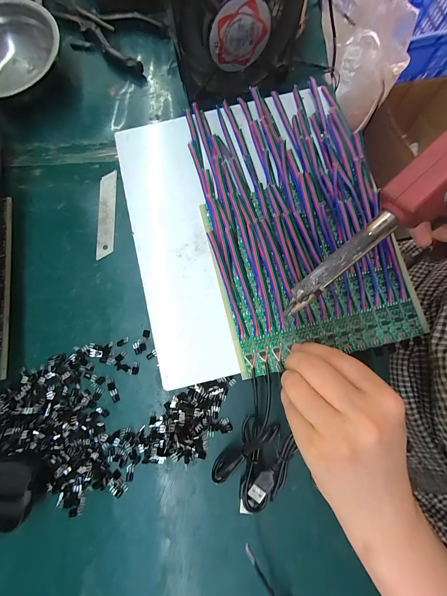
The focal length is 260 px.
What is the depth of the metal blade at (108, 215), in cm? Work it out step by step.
Edges: (108, 173), (104, 257)
Actual size ≈ 9.2 cm
Size in pixels = √((108 − 104)² + (257 − 173)²) = 84 px
Depth = focal length × actual size ÷ size in pixels = 260 × 9.2 ÷ 84 = 28.5 cm
